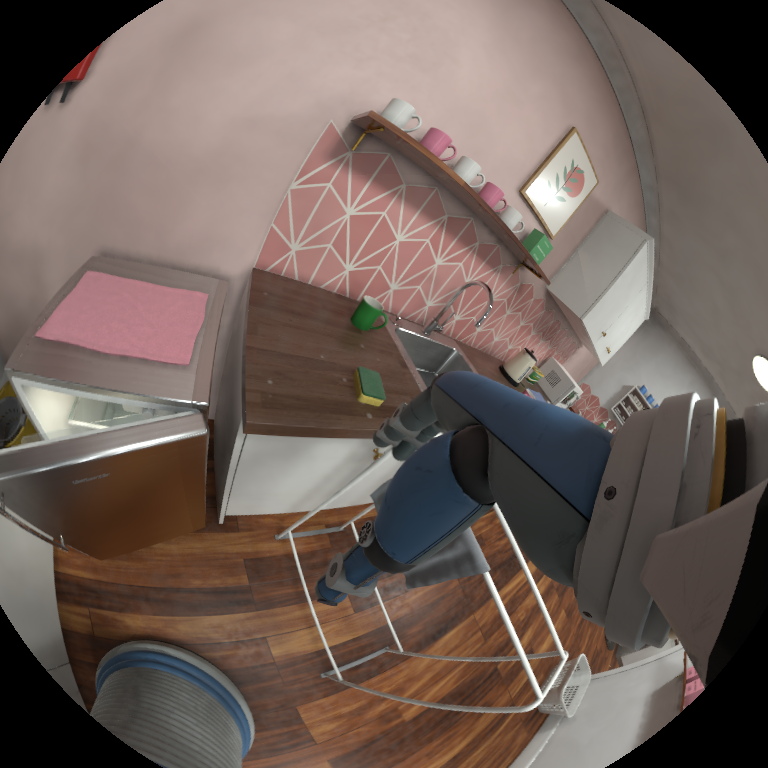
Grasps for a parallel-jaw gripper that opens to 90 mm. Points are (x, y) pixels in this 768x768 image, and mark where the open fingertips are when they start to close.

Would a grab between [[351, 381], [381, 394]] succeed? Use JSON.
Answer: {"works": true}

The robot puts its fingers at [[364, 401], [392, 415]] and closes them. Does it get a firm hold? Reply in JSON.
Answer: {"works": false, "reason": "finger_hits_object"}

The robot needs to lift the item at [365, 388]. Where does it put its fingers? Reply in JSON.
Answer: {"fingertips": [[353, 391], [382, 406]]}

